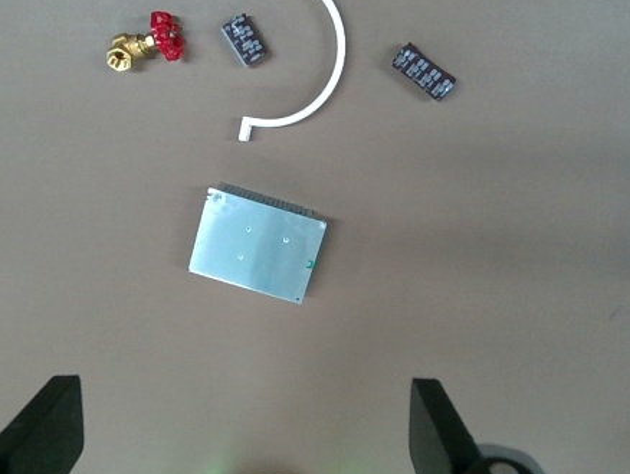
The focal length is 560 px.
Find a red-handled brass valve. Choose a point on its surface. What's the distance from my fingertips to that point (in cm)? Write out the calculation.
Where the fingertips would meet: pixel (245, 409), depth ≈ 16.4 cm
Red-handled brass valve: pixel (163, 39), depth ≈ 55.0 cm
Ahead = object depth - fingertip depth = 55.0 - 16.4 = 38.6 cm
Right of the fingertips ≈ -10.6 cm
Down from the fingertips ≈ -21.8 cm
Distance = √(ahead² + right² + down²) = √(38.6² + (-10.6)² + (-21.8)²) = 45.6 cm
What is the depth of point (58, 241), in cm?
65.5
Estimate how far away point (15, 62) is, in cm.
60.9
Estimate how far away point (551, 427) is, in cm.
66.6
